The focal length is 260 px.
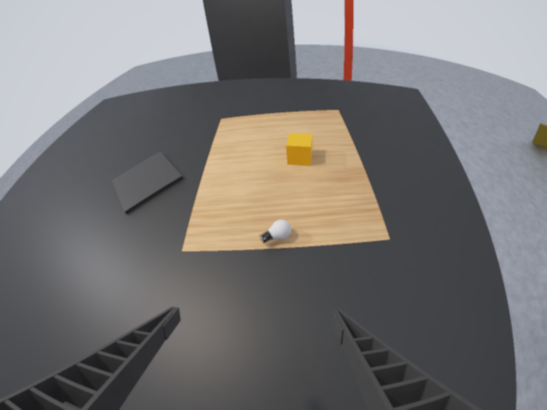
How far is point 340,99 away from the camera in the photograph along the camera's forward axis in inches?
21.30

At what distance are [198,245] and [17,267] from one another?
15.03 inches

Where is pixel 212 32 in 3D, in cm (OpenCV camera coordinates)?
(-37.0, -104.2, 127.3)

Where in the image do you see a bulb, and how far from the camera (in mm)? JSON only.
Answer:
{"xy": [276, 231], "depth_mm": 282}

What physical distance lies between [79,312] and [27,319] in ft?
0.40

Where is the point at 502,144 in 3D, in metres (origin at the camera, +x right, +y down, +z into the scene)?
(2.043, -0.536, 1.580)

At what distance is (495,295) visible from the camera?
0.20 m

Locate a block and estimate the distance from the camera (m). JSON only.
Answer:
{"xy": [299, 149], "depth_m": 0.363}

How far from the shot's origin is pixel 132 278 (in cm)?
27.2

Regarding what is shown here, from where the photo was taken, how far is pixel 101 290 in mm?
261

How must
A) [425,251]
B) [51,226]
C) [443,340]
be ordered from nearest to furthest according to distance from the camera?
[443,340] → [425,251] → [51,226]

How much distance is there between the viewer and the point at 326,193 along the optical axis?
0.34 m

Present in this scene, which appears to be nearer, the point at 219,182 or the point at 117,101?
the point at 219,182

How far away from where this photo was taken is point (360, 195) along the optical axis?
33.2 centimetres

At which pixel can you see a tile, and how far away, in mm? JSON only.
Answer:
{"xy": [145, 181], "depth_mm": 388}

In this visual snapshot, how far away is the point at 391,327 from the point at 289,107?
1.532ft

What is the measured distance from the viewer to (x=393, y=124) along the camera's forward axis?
0.45 m

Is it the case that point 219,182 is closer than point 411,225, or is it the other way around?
point 411,225

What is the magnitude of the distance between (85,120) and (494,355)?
3.735ft

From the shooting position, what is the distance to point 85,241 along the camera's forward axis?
0.32m
